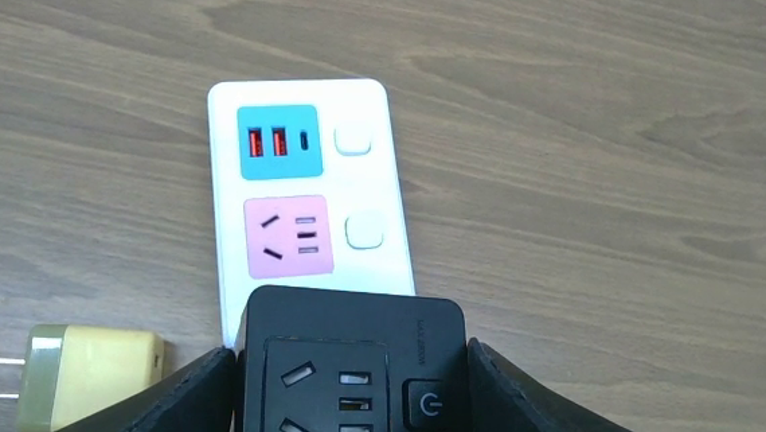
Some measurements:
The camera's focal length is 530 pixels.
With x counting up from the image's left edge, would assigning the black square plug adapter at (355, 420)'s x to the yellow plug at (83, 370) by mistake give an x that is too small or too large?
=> Too large.
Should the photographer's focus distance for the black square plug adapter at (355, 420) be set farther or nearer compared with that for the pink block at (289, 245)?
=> Nearer.
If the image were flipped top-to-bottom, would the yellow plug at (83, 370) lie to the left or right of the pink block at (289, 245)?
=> Left.
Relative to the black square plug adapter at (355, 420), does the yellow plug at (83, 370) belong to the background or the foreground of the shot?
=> The background.
